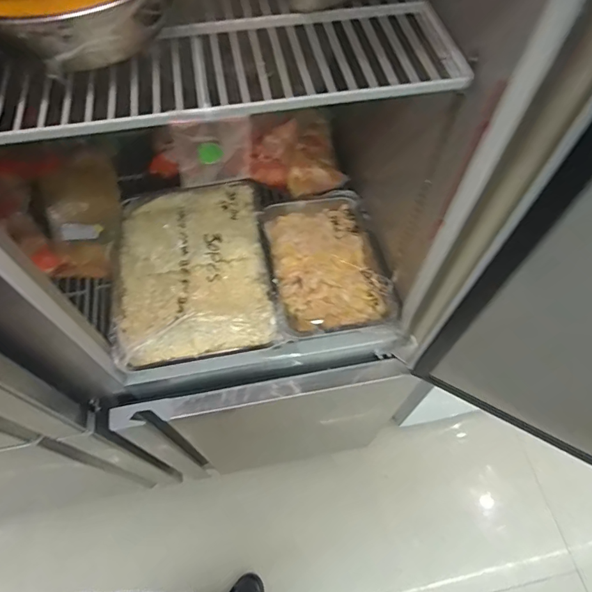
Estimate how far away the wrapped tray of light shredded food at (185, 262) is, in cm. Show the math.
Endpoints: (194, 187), (194, 358)
Real size: about 30.9 cm
Size in the image = 358 - 187 = 171 px
Focal length: about 430 px
Depth = focal length * real size / size in the image = 430 * 30.9 / 171 = 77.7 cm
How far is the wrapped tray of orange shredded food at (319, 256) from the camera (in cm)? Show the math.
Endpoints: (315, 197), (342, 330)
Real size: about 25.4 cm
Size in the image = sqrt((342 - 315)^2 + (330 - 197)^2) = 136 px
Depth = focal length * real size / size in the image = 430 * 25.4 / 136 = 80.3 cm
